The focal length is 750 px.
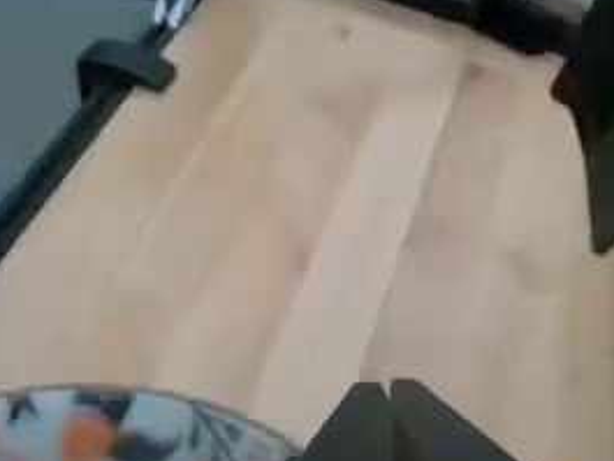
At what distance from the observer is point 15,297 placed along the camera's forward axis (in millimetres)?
380

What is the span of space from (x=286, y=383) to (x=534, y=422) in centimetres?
12.6

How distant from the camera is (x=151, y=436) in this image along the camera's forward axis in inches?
4.63

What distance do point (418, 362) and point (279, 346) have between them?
0.237 feet

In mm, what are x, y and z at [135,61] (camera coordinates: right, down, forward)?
(-111, -109, 499)

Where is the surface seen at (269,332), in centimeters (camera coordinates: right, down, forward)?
(-1.9, 5.3, 38.5)

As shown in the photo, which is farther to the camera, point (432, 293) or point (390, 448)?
point (432, 293)

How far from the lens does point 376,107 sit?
51.2 centimetres

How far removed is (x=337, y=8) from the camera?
58.2 cm

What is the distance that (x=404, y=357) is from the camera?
385mm

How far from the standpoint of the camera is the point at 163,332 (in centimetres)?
37.7

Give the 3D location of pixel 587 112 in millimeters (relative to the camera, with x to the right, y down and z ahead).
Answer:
(93, -39, 251)

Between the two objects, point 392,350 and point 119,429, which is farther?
point 392,350

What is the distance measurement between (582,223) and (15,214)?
33.6 cm

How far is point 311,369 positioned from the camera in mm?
374

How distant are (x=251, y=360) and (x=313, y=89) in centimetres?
21.7

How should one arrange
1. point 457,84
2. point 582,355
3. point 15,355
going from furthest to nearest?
1. point 457,84
2. point 582,355
3. point 15,355

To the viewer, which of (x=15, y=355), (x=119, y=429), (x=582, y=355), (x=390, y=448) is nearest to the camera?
(x=390, y=448)

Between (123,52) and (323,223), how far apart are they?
183 millimetres

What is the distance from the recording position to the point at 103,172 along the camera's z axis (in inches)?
17.44

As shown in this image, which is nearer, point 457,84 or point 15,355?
point 15,355

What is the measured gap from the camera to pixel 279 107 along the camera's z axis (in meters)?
0.499

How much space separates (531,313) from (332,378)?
123 mm
